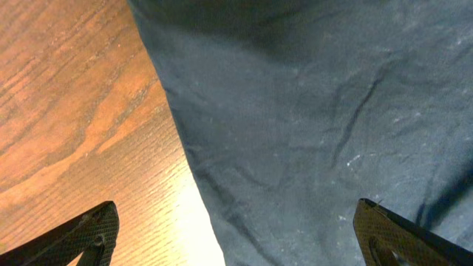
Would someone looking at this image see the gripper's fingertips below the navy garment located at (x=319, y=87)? Yes.
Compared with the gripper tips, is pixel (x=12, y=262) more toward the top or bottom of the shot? Pixel (x=12, y=262) is closer to the bottom edge than the gripper tips.
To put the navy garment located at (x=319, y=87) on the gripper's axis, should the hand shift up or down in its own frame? The gripper should go up.
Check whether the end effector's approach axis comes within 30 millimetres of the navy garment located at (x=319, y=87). no
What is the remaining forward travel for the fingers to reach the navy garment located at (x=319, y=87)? About 9.6 centimetres, forward only.
